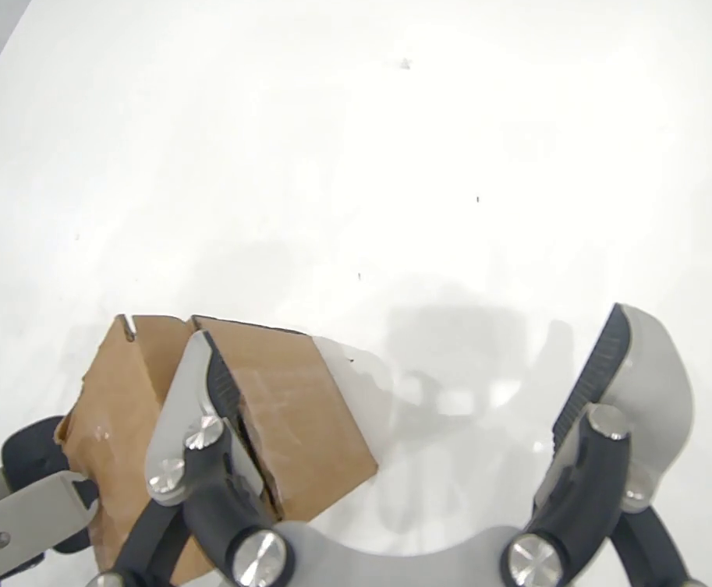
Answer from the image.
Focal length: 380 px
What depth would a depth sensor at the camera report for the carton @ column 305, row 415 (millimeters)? 152 millimeters
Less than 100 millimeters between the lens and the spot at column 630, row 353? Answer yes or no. yes
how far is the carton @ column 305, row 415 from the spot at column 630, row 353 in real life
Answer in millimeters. 116 millimeters
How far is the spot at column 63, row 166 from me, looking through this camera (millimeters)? 345 millimeters
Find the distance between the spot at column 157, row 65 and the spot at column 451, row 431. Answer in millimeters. 371 millimeters
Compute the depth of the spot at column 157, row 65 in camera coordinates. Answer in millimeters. 331 millimeters
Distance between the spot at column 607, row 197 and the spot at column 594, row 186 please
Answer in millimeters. 9 millimeters
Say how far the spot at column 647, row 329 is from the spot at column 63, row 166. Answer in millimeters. 434 millimeters
